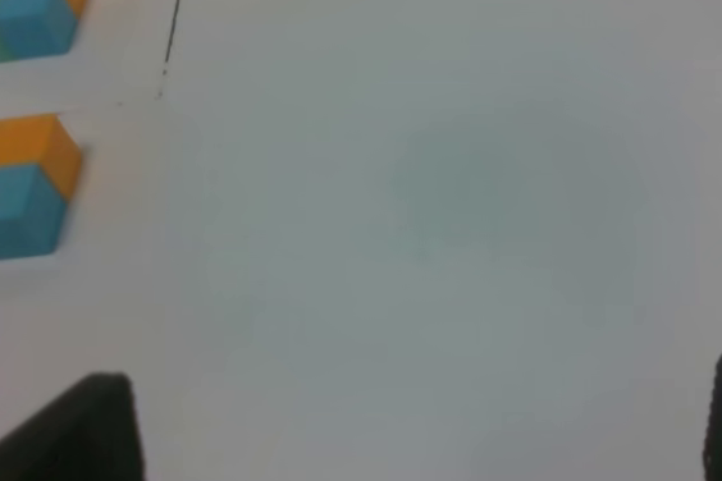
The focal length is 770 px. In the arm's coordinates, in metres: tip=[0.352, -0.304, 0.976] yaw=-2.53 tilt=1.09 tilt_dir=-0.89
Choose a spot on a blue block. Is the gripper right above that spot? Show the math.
Blue block: pixel (22, 210)
Going straight down, the gripper lands: below the image
Offset right in the image ~ -0.218 m
Offset up in the image ~ 0.205 m
Image right, in the arm's axes = (cos(yaw), sin(yaw)) = (cos(-2.53), sin(-2.53)) = (-0.819, -0.574)
Image up, in the arm's axes = (-sin(yaw), cos(yaw)) = (0.574, -0.819)
Move = offset right * image right + offset up * image up = -0.218 * (-0.819, -0.574) + 0.205 * (0.574, -0.819) = (0.296, -0.043) m
Goal = tip + move = (0.352, -0.304) + (0.296, -0.043) = (0.648, -0.347) m
Distance to move = sqrt(0.296**2 + (-0.043)**2) = 0.299 m
Lined up (within 0.02 m)? 0.299 >= 0.02, so no
